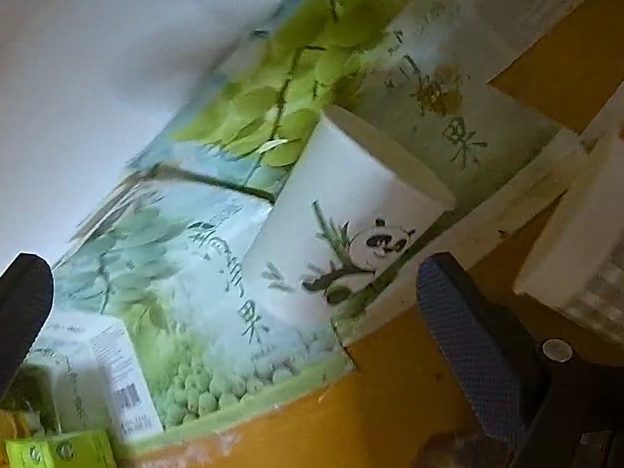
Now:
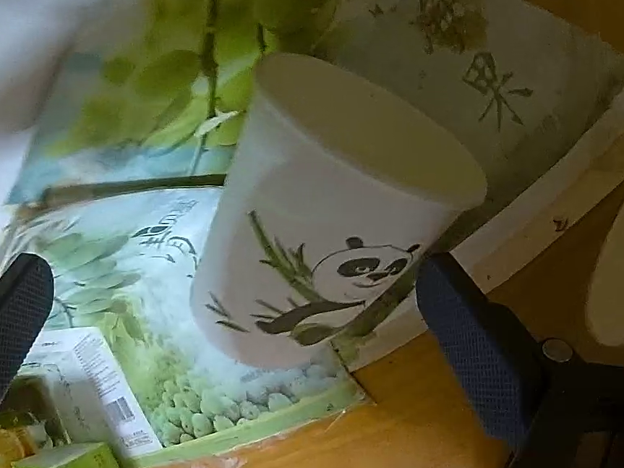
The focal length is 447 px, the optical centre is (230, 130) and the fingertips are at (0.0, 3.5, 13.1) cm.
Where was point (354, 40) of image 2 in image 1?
[371, 102]
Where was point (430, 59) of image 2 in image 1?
[421, 119]
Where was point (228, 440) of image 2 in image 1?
[229, 417]
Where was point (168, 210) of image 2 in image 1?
[220, 209]
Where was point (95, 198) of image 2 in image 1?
[183, 181]
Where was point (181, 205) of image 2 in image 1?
[231, 207]
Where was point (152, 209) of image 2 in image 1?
[211, 205]
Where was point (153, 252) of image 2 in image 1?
[195, 248]
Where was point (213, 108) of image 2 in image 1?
[274, 133]
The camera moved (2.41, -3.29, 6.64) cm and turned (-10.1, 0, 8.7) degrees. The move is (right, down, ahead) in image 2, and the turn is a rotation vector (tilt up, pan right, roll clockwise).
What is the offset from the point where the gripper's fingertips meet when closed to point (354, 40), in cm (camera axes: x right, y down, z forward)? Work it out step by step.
Match in image 1: (371, 102)
Lens distortion: small
With the camera's turn undone = (371, 102) rotated by (10.1, 0, -8.7) degrees = (363, -1)
Shift in y = -1 - 40 = -41 px
Pixels from centre = -1 - 130 = -131 px
Depth = (focal length * move down - pixels from centre * move ahead) / shift = (447 * (-3.29) - (-131) * 6.64) / (-41) = (-1470.63 - (-869.84)) / (-41) = -600.79 / (-41) = 14.7 cm
Right of the camera ~ 4.2 cm
Down from the camera ~ -3.1 cm
Offset = (right, down, depth) - fingertips = (4.2, -3.1, 14.7) - (0.0, 3.5, 13.1) = (4.2, -6.6, 1.6) cm
Would closing now pinch that exact spot? no
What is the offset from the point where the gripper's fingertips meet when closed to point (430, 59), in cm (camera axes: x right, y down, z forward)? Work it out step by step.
Match in image 1: (421, 119)
Lens distortion: large, but it mostly cancels out here
With the camera's turn undone = (421, 119) rotated by (10.1, 0, -8.7) degrees = (416, 9)
Shift in y = 9 - 59 = -50 px
Pixels from centre = 9 - 130 = -121 px
Depth = (focal length * move down - pixels from centre * move ahead) / shift = (447 * (-3.29) - (-121) * 6.64) / (-50) = (-1470.63 - (-803.44)) / (-50) = -667.19 / (-50) = 13.3 cm
Right of the camera ~ 6.5 cm
Down from the camera ~ -2.3 cm
Offset = (right, down, depth) - fingertips = (6.5, -2.3, 13.3) - (0.0, 3.5, 13.1) = (6.5, -5.8, 0.2) cm
Would closing now pinch that exact spot? no
